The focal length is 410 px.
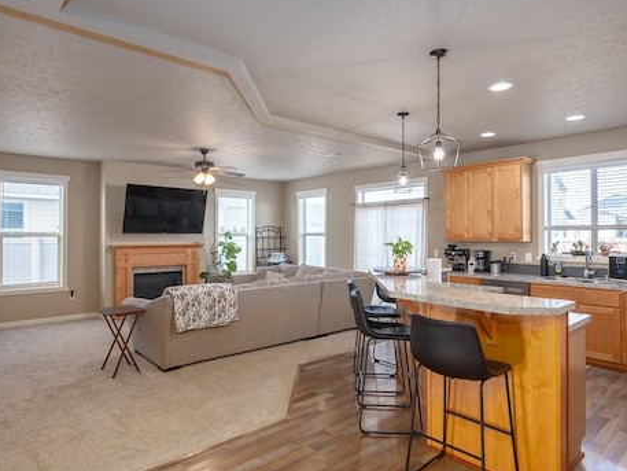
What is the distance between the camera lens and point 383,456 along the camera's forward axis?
2.74 meters

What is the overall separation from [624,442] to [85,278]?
24.3 feet

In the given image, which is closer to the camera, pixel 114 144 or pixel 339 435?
pixel 339 435

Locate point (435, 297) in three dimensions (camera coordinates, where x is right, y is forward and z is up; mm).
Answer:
(737, 2550, -373)

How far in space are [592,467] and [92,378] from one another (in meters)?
4.22

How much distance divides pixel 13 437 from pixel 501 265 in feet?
18.7

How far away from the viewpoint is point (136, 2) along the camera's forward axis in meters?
2.23

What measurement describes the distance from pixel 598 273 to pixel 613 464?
3.00m

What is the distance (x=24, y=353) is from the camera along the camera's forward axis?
195 inches

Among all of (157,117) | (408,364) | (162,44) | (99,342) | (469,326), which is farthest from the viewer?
(99,342)

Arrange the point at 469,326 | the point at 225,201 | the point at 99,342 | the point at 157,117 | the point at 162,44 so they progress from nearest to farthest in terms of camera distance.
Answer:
the point at 469,326 < the point at 162,44 < the point at 157,117 < the point at 99,342 < the point at 225,201

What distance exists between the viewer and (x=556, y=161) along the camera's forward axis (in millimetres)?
5351

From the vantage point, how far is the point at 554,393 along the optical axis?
2332 mm

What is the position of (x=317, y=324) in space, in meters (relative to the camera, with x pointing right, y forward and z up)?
(0.05, 5.64, -1.20)

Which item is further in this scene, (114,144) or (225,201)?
(225,201)

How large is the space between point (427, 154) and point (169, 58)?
4406 millimetres

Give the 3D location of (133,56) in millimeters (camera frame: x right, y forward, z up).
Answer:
(-1274, 2866, 1262)

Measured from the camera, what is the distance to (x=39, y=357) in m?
4.78

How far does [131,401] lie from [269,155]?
13.3 ft

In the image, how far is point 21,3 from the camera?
2.14 metres

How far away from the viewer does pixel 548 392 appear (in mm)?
2361

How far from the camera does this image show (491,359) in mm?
2572

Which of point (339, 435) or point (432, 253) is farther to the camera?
point (432, 253)
